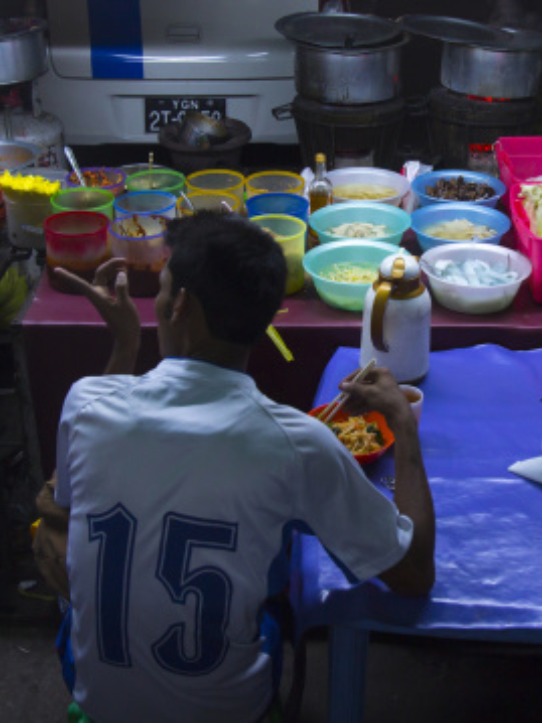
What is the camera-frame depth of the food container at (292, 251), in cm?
313.3
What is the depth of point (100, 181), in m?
3.59
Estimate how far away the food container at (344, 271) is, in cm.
314.5
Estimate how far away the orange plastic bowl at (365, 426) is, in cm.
232.0
